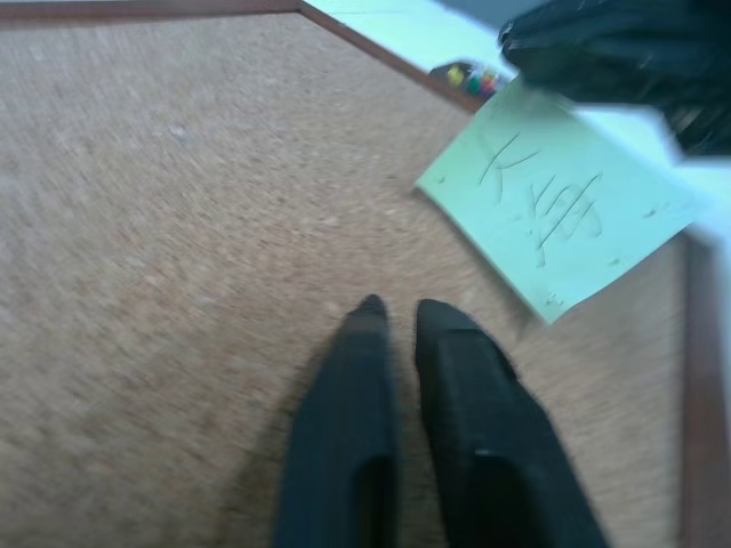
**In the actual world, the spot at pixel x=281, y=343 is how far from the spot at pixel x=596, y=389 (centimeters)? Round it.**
9

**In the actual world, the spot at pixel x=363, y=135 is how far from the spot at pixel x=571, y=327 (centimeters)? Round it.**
11

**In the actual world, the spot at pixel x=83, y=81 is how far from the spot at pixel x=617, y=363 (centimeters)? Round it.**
20

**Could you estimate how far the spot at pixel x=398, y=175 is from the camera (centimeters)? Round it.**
18

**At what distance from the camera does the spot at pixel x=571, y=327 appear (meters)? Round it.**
0.15

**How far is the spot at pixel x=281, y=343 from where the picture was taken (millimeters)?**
104

